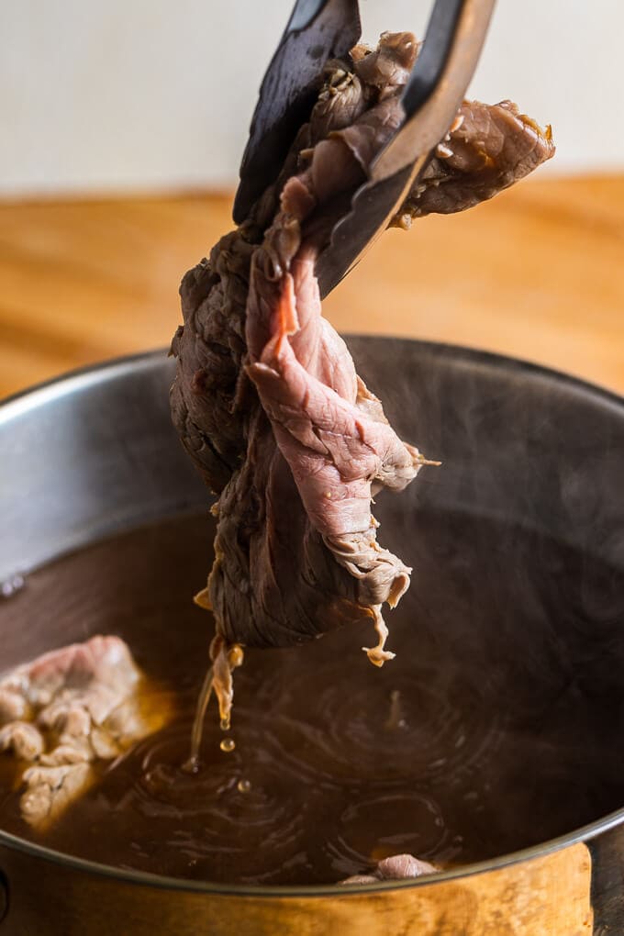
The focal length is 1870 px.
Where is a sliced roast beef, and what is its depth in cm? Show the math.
Position in the image: (306, 374)
Endpoints: (250, 641), (391, 38)
Apparent size = sqrt((391 - 250)^2 + (641 - 38)^2) = 619 px
Actual size ≈ 16.5 cm
Distance = focal length * actual size / apparent size = 1870 * 16.5 / 619 = 49.8 cm
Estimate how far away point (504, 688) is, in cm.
64.9
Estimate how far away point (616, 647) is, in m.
0.651
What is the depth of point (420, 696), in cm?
65.2
